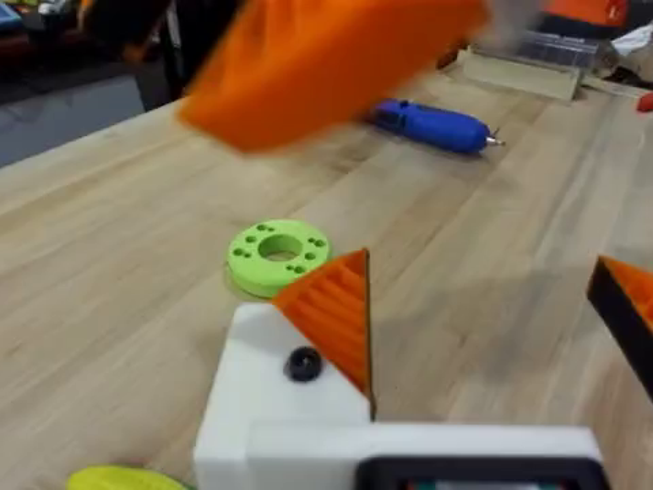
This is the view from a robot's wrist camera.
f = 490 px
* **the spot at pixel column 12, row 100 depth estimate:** 141.3cm.
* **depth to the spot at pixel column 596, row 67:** 85.5cm.
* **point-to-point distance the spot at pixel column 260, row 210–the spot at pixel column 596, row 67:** 70.4cm.
